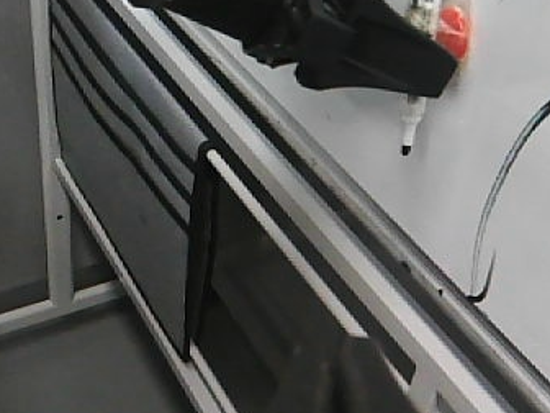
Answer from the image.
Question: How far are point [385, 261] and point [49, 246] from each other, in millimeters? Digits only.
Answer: 898

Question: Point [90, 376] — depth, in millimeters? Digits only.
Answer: 1377

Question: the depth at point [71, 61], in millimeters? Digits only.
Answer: 957

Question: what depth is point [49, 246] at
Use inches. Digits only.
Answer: 51.2

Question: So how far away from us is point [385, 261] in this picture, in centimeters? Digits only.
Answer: 50.9

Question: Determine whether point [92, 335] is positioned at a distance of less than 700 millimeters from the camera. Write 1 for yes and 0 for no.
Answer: 0

